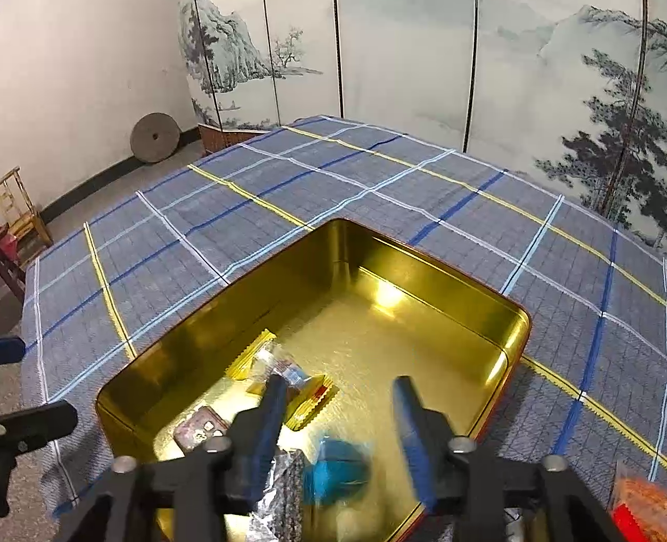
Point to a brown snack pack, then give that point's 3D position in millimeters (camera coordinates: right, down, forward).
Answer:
[198,431], at (-80, 92, 159)

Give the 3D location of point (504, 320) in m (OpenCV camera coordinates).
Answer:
(0.118, 0.032, 0.197)

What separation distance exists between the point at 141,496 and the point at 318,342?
18.6 centimetres

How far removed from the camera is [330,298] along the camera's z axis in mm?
267

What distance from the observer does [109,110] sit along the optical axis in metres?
2.01

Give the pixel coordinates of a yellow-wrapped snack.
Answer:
(292, 379)

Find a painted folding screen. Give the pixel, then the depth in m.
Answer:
[448,42], 0.759 m

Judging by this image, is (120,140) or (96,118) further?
(120,140)

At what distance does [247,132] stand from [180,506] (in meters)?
1.93

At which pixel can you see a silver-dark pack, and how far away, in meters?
[279,504], 0.120 meters

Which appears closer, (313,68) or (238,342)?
(238,342)

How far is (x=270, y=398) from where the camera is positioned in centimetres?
9.8

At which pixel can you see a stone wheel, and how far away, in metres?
(153, 137), 2.386 metres

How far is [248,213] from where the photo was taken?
1.239ft

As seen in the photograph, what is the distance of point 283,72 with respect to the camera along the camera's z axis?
1281 mm

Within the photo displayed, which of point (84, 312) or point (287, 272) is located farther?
point (84, 312)

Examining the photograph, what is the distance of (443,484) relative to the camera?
0.198ft

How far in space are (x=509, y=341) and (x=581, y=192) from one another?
2.693ft

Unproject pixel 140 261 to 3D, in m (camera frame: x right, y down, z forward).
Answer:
(-0.226, -0.016, 0.327)

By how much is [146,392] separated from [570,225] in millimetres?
502

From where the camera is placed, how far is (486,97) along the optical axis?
2.616ft

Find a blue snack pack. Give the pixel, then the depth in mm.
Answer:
[338, 472], 140 mm

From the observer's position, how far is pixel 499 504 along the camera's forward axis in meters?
0.05
